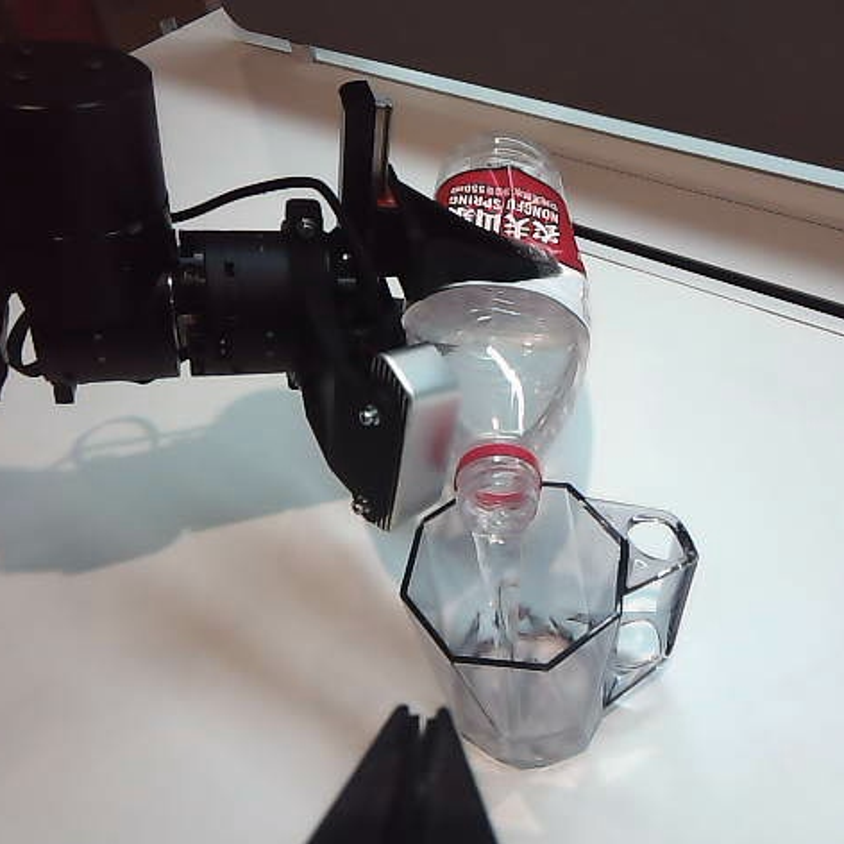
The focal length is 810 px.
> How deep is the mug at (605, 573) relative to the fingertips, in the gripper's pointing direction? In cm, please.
17.5
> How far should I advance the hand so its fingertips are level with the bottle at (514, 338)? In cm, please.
19.4
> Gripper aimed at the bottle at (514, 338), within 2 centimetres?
No.
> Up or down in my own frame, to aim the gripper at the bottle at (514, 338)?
down
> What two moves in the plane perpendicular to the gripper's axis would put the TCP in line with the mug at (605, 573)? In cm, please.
right 4.5, then down 12.9
